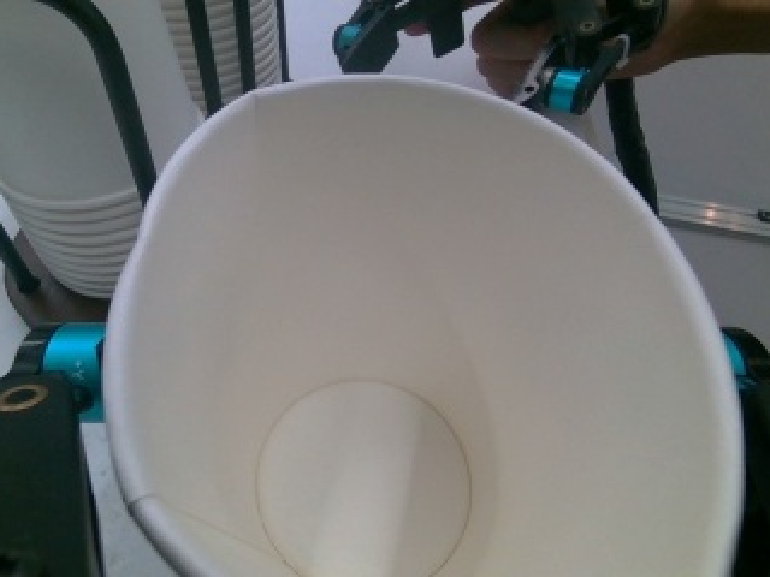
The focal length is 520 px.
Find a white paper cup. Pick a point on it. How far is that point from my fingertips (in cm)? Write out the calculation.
Where the fingertips would meet: at (374, 323), depth ≈ 11.4 cm
White paper cup: at (419, 381), depth ≈ 14.1 cm
Ahead = object depth − fingertip depth = 14.1 − 11.4 = 2.7 cm
Right of the fingertips ≈ 1.5 cm
Down from the fingertips ≈ 1.7 cm
Distance = √(ahead² + right² + down²) = √(2.7² + 1.5² + 1.7²) = 3.5 cm
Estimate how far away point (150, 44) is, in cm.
15.5
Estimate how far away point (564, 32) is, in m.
0.204
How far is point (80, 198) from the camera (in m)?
0.165
